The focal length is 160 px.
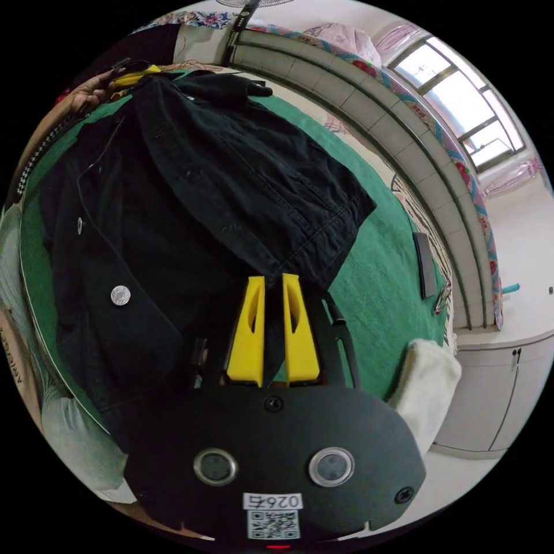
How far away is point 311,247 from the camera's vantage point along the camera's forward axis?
0.689 feet

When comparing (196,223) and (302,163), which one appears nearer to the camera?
(196,223)

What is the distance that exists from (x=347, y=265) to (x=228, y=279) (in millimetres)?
181

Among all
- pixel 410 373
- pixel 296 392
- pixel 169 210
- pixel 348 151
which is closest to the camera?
pixel 296 392

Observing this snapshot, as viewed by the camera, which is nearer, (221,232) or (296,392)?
(296,392)

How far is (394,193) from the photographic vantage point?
15.69 inches

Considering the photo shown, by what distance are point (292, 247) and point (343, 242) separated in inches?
3.48

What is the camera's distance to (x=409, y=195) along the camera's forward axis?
0.454m

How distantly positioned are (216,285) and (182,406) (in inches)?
5.23

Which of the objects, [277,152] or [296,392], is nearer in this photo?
[296,392]

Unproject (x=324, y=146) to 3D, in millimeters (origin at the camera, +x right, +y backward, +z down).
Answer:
(106, -286, -304)

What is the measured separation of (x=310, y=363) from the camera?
63mm

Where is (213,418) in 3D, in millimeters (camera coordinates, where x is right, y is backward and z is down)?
(-21, -39, 45)

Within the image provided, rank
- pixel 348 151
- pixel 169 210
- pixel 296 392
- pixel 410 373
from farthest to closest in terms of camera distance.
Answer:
pixel 348 151, pixel 410 373, pixel 169 210, pixel 296 392

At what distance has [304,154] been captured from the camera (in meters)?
0.249

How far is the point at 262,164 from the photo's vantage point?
215mm

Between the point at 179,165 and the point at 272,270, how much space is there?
0.651ft

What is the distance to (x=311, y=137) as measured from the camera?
280mm

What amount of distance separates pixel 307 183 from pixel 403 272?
0.950 feet

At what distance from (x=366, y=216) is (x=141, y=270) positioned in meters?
0.357

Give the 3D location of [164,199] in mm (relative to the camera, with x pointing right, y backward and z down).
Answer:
(-143, -160, -102)

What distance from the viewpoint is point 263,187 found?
0.207 meters

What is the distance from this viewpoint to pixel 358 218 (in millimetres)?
254
